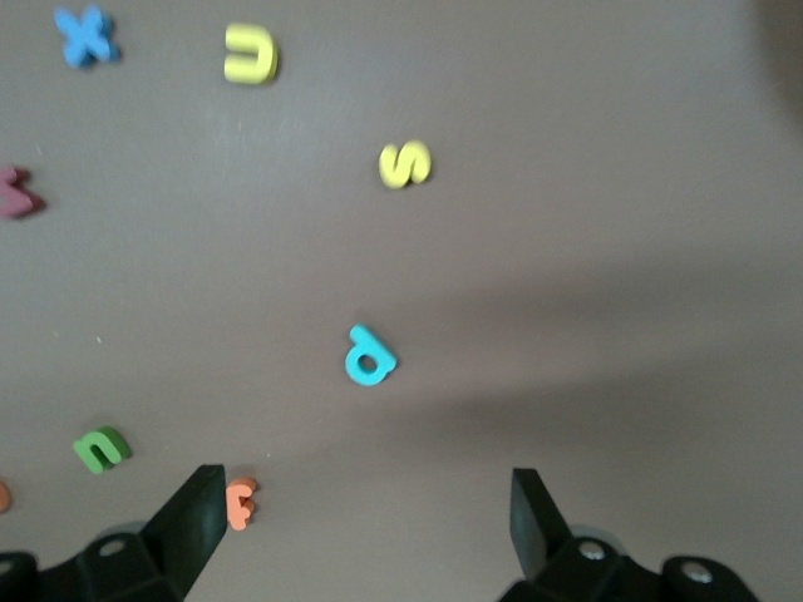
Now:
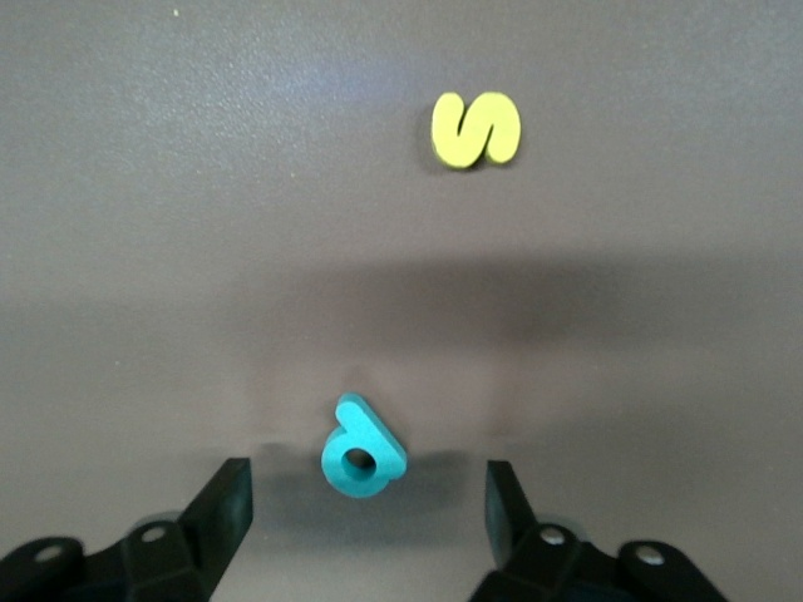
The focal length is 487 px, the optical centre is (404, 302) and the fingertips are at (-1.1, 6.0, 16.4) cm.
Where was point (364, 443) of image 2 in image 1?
[369, 351]
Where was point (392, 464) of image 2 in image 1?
[387, 361]
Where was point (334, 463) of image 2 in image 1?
[352, 364]
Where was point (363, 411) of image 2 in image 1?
[367, 332]
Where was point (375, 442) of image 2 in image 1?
[377, 350]
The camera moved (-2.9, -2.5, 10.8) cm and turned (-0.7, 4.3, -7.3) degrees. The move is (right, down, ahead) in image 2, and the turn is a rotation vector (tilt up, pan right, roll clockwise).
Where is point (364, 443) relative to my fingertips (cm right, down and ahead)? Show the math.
Same point in image 1: (369, 351)
Lens distortion: small
With the camera's turn undone = (369, 351) rotated by (0.7, -4.3, 7.3) degrees = (327, 338)
Parallax in y = 338 - 443 = -105 px
Pixels from centre = 338 - 302 = 36 px
Depth = (focal length · move down - pixels from centre · move ahead) / parallax = (487 · (-2.5) - 36 · 10.8) / (-105) = (-1217.5 - 388.8) / (-105) = -1606.3 / (-105) = 15.3 cm
Right of the camera = (x - centre x) · depth / focal length = (364 - 404) · 15.3 / 487 = -1.3 cm
Down from the camera = (y - centre y) · depth / focal length = (443 - 302) · 15.3 / 487 = 4.4 cm
From the fingertips = (right, down, depth) - fingertips = (-1.3, 4.4, 15.3) - (-1.1, 6.0, 16.4) = (-0.2, -1.6, -1.1) cm
Between the fingers? maybe
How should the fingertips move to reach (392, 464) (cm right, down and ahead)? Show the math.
Same point in image 1: (387, 361)
Lens distortion: small
With the camera's turn undone = (387, 361) rotated by (0.7, -4.3, 7.3) degrees = (343, 350)
Parallax in y = 350 - 464 = -114 px
Pixels from centre = 350 - 302 = 48 px
Depth = (focal length · move down - pixels from centre · move ahead) / parallax = (487 · (-2.5) - 48 · 10.8) / (-114) = (-1217.5 - 518.4) / (-114) = -1735.9 / (-114) = 15.2 cm
Right of the camera = (x - centre x) · depth / focal length = (392 - 404) · 15.2 / 487 = -0.4 cm
Down from the camera = (y - centre y) · depth / focal length = (464 - 302) · 15.2 / 487 = 5.1 cm
From the fingertips = (right, down, depth) - fingertips = (-0.4, 5.1, 15.2) - (-1.1, 6.0, 16.4) = (0.7, -0.9, -1.2) cm
Between the fingers? yes
